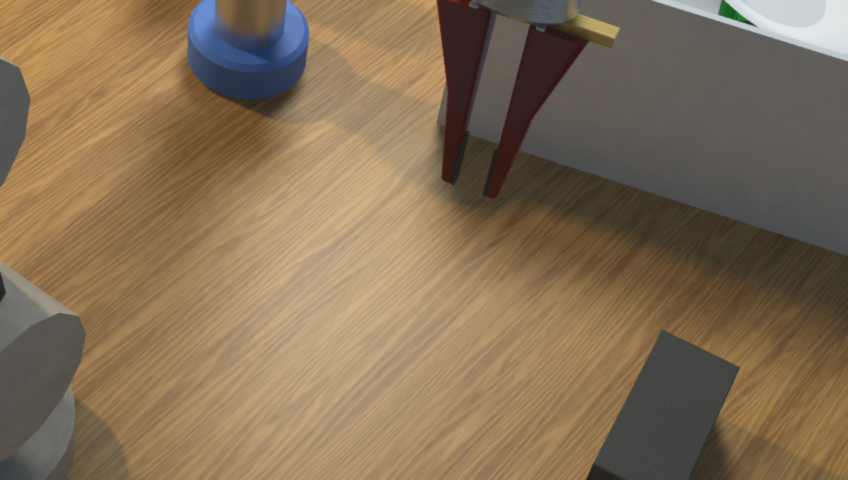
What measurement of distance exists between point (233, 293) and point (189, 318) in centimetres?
3.5

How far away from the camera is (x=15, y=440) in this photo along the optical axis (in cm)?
83.3

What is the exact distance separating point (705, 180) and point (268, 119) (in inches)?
12.37

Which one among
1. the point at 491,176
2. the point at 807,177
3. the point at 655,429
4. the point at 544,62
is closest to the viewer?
the point at 544,62

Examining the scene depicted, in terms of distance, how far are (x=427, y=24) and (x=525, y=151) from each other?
0.14 m

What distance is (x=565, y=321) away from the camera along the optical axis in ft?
3.37

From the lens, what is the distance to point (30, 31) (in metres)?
1.12

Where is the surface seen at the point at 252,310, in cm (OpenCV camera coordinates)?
(-11.1, 4.6, 99.6)

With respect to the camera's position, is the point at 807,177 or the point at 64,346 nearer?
the point at 64,346

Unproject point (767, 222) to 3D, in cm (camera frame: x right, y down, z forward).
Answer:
(24.6, -1.3, 109.9)

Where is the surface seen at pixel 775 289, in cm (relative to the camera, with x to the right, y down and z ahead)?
(24.5, 3.5, 107.1)

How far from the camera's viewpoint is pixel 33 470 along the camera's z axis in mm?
863

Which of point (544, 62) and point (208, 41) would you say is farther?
point (208, 41)

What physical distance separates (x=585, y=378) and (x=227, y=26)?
0.35 meters

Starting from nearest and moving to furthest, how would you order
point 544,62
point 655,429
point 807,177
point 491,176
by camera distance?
point 544,62 < point 491,176 < point 655,429 < point 807,177

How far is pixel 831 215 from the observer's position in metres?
1.08

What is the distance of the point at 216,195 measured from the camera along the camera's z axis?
1.05 meters

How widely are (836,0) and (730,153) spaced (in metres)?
0.18

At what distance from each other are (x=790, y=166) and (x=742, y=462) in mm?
212

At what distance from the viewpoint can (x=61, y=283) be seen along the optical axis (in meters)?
0.99

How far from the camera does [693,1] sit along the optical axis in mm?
1245

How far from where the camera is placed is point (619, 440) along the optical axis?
90.7cm
